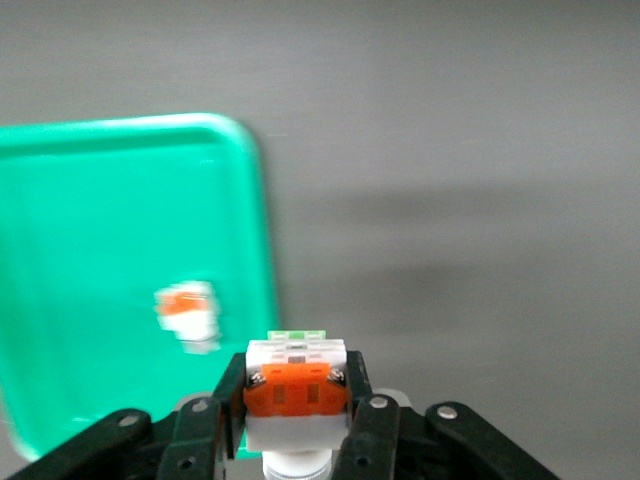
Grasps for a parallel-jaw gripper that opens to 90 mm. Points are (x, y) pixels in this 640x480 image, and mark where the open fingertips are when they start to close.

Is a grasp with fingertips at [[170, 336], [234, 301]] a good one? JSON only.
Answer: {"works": true}

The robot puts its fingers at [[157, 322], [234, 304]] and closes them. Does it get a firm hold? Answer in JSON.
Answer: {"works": true}

